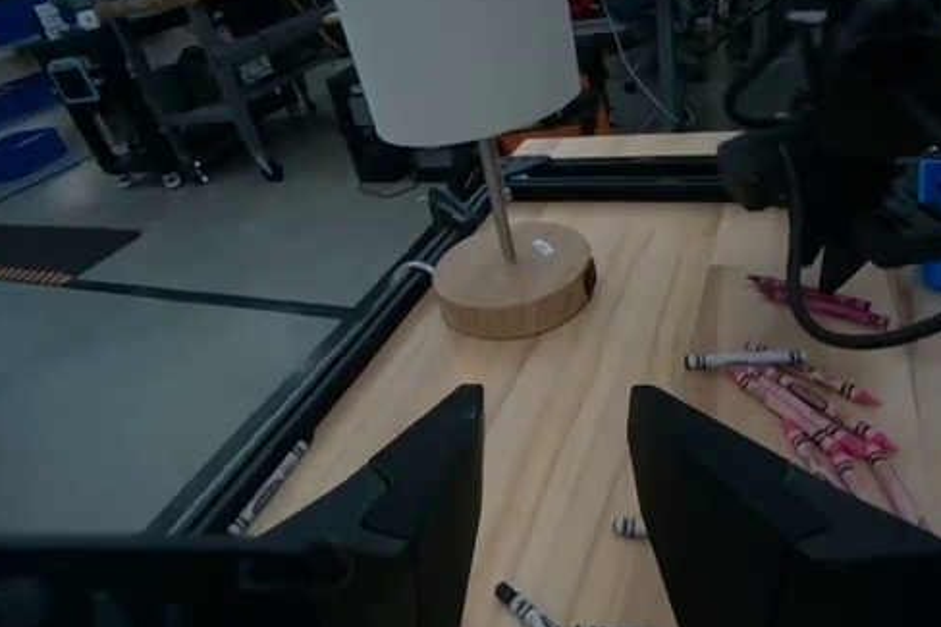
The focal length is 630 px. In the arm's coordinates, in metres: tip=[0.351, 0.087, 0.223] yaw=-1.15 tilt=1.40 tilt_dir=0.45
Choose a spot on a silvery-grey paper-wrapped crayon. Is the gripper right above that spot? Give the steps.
Silvery-grey paper-wrapped crayon: at (700, 361)
Where the gripper would land: below the image
Gap right in the image ~ 0.092 m
Gap up in the image ~ 0.272 m
Image right, in the arm's axes = (cos(yaw), sin(yaw)) = (cos(-1.15), sin(-1.15)) = (0.408, -0.913)
Image up, in the arm's axes = (-sin(yaw), cos(yaw)) = (0.913, 0.408)
Move = gap right * image right + gap up * image up = 0.092 * (0.408, -0.913) + 0.272 * (0.913, 0.408) = (0.286, 0.027) m
Goal = tip + move = (0.351, 0.087) + (0.286, 0.027) = (0.637, 0.114) m
Distance to move = sqrt(0.286**2 + 0.027**2) = 0.287 m
Lined up (within 0.02 m)? 0.287 >= 0.02, so no
